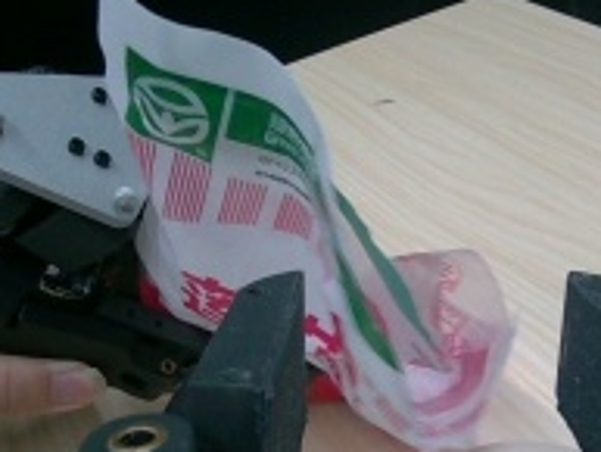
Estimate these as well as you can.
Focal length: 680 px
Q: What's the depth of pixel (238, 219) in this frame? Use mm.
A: Seen from the camera, pixel (238, 219) lies at a depth of 172 millimeters.
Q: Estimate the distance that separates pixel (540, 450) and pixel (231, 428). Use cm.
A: Measured in 3D, the distance from pixel (540, 450) to pixel (231, 428) is 12.2 centimeters.
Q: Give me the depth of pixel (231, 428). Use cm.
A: Pixel (231, 428) lies at roughly 7.0 centimeters from the camera.
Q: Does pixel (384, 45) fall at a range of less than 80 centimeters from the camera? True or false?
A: true
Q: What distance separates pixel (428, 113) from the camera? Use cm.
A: From the lens, pixel (428, 113) is about 49.5 centimeters away.
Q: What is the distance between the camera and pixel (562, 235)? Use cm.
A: In camera coordinates, pixel (562, 235) has a depth of 36.9 centimeters.
